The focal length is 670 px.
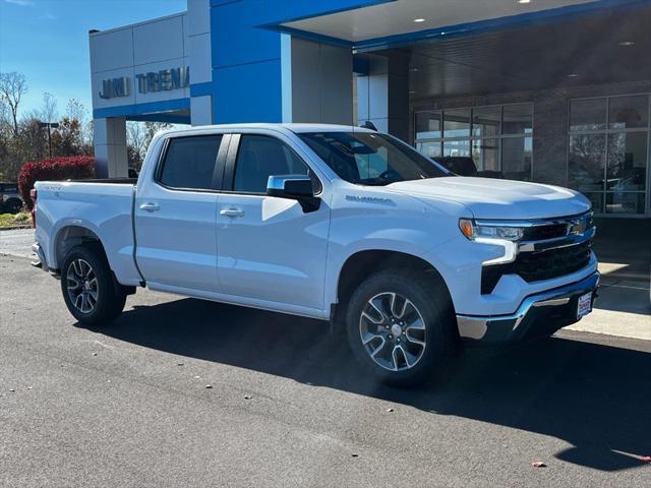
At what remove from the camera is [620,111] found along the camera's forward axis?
20.2 metres

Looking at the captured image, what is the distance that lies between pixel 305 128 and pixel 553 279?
2.55m

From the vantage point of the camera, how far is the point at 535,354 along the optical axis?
609 centimetres

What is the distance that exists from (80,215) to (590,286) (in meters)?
5.12

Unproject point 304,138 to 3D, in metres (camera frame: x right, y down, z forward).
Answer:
(-0.18, -0.92, 5.83)

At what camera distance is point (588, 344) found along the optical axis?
6.50 metres

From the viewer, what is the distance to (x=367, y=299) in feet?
17.0

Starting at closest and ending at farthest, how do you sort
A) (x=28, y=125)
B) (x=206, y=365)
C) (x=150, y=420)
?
(x=150, y=420) < (x=206, y=365) < (x=28, y=125)

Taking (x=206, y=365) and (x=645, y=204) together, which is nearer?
(x=206, y=365)

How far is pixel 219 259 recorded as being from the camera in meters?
6.05

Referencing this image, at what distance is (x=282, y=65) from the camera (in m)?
12.2

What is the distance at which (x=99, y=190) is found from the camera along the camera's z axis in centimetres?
705

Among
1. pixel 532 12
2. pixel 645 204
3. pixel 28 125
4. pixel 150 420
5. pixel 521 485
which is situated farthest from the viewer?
pixel 28 125

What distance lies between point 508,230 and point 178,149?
3.52 metres

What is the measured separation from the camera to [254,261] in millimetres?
5793

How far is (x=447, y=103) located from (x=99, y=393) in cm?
2065

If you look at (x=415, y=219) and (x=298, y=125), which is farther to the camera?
(x=298, y=125)

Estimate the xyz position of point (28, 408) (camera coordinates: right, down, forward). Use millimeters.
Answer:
(-2175, 1205, 4902)

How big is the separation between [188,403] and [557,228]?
3.02 meters

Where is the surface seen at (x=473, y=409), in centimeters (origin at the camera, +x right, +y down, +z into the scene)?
(105, 118, 476)

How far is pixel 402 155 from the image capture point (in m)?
6.41

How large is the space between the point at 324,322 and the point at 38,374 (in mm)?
2994
